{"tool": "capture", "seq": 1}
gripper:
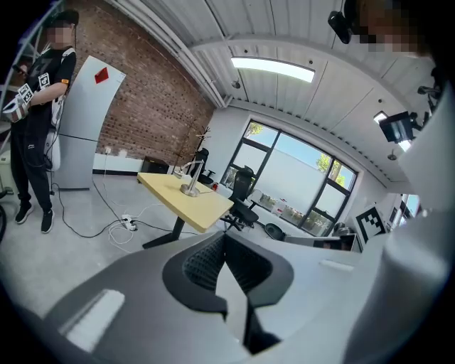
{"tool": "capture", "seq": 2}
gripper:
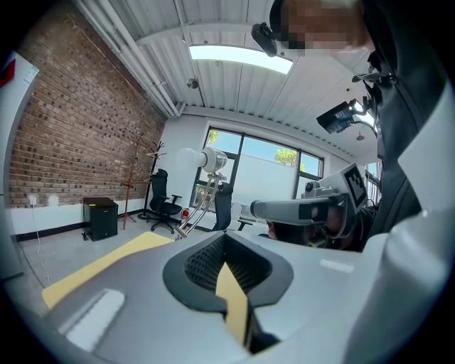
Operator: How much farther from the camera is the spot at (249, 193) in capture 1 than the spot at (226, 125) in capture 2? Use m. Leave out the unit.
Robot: 0.44
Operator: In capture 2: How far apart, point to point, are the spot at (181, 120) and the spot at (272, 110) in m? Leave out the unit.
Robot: 2.25
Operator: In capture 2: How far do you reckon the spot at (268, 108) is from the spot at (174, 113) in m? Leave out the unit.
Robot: 2.11
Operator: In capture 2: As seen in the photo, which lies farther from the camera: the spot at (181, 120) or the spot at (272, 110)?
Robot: spot at (181, 120)
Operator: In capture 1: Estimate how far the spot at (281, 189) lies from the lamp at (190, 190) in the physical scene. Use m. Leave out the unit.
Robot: 2.64
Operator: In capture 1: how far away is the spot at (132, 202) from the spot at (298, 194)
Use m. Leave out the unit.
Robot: 3.52
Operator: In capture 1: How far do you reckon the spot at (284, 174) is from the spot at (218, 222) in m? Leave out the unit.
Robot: 2.11
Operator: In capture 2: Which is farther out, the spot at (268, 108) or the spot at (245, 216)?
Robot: spot at (245, 216)
